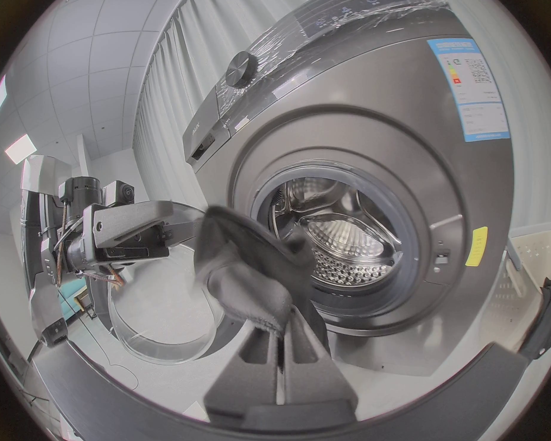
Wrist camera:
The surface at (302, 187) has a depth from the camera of 57.4 centimeters.
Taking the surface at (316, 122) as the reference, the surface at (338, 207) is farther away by 33.8 centimeters.
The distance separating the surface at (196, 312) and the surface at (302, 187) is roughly 53.4 centimeters.
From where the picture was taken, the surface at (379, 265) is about 46.6 centimeters away.
